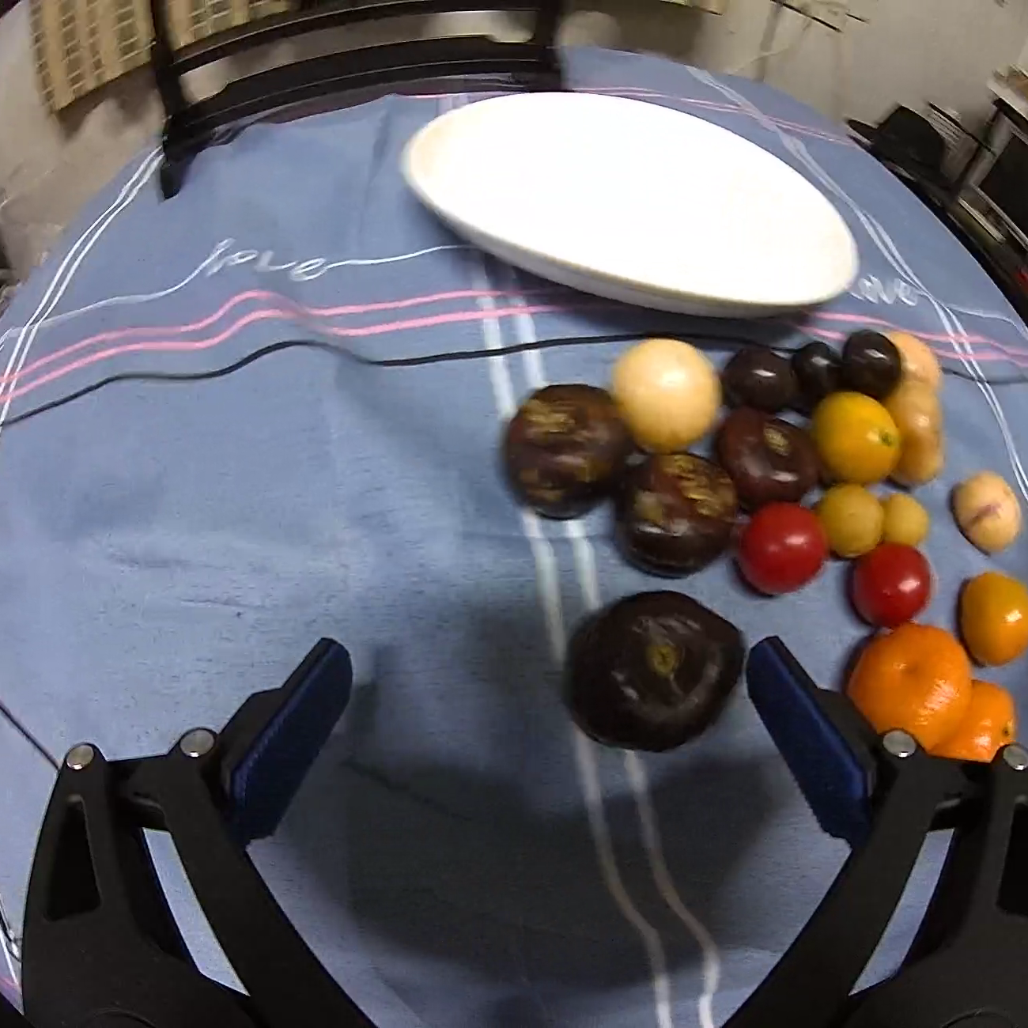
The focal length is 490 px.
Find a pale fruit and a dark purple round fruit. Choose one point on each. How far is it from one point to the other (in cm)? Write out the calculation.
Pale fruit: at (664, 387), depth ≈ 15.0 cm
Dark purple round fruit: at (568, 444), depth ≈ 14.1 cm
Offset in the image plane ≈ 3.7 cm
Depth offset = 15.0 - 14.1 = 0.9 cm
Total distance = sqrt(offset in the image plane^2 + depth offset^2) = sqrt(3.7^2 + 0.9^2) = 3.8 cm
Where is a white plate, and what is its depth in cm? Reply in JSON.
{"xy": [616, 198], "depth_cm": 23.9}
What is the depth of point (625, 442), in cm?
14.7
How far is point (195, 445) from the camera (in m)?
0.15
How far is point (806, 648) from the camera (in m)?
0.14
